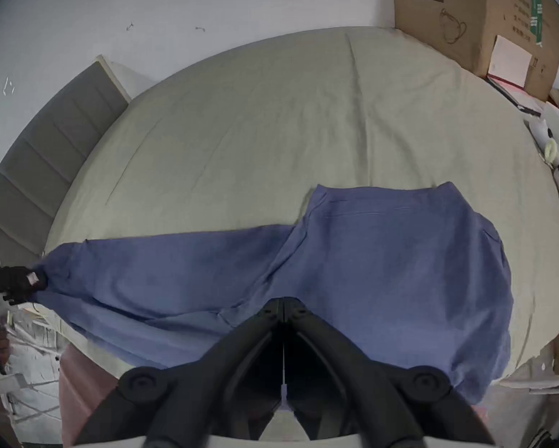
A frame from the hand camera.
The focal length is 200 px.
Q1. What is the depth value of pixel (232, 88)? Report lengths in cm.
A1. 40.4 centimeters.

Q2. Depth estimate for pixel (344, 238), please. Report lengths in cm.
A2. 17.7 centimeters.

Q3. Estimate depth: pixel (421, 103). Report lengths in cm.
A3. 24.2 centimeters.

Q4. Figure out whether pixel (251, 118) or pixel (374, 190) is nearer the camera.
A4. Pixel (374, 190).

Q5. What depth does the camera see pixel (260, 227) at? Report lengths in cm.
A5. 20.3 centimeters.

